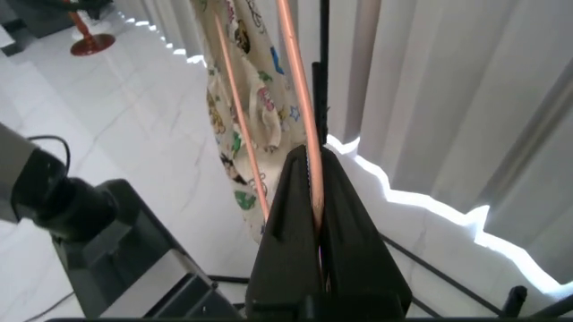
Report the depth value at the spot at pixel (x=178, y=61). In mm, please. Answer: 2187
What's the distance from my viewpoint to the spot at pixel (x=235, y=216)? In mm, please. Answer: 1324
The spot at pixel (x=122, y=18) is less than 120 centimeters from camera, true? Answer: No.
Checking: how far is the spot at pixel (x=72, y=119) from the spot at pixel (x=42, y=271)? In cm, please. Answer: 106.0
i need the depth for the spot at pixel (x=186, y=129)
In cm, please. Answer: 172.7
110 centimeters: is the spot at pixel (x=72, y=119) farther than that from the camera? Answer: Yes.
